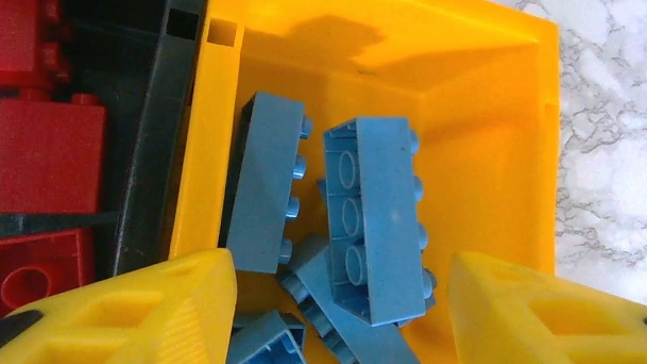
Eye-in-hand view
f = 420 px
Suppose the camera were aimed squarely at the red lego at (34, 27). Which way, left or right, should it pan to center the blue brick at (380, 282)?
Right
Starting at the blue lego at (266, 161) in the picture, which direction, right or left, leads horizontally to the red lego at (34, 27)?
Left
Which way should a wrist camera swing, right or left, to re-center its view from the blue lego at (266, 161) to the blue brick at (380, 282)?
Right
